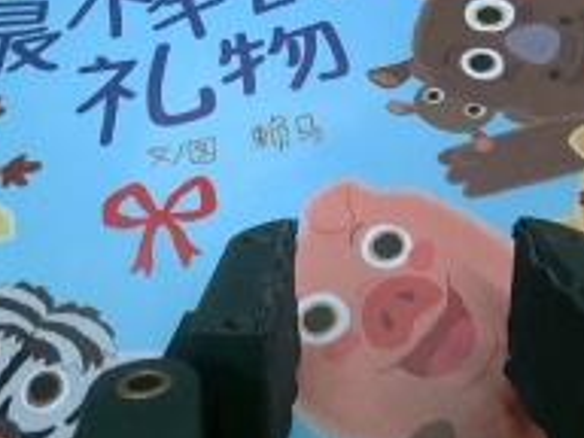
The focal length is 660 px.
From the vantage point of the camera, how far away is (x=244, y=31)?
160mm

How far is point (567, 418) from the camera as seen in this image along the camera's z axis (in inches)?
2.86

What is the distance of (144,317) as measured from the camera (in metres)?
0.12

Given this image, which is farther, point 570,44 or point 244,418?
point 570,44

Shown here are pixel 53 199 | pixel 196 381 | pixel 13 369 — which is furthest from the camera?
pixel 53 199

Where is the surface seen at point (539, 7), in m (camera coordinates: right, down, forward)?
(0.057, -0.049, 0.149)

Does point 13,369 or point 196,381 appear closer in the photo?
point 196,381

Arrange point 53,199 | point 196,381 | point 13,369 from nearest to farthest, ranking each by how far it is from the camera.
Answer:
point 196,381
point 13,369
point 53,199

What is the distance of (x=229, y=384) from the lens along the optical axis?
69mm

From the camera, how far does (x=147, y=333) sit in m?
0.12

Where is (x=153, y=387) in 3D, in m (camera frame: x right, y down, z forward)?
(-0.014, 0.017, 0.067)

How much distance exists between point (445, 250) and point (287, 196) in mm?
33

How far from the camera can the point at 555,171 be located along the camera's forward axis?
0.408ft

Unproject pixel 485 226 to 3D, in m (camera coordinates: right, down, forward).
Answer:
(0.036, 0.001, 0.120)

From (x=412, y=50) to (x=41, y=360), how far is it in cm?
9.9

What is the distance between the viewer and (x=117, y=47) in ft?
0.54

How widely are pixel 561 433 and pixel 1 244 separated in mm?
110

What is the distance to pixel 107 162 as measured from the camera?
144 millimetres

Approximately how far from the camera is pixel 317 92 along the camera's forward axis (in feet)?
0.48

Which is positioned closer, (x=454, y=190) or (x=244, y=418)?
(x=244, y=418)

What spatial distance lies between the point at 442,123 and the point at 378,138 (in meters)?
0.01

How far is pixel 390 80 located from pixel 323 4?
0.101 feet

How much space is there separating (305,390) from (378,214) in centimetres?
3.7
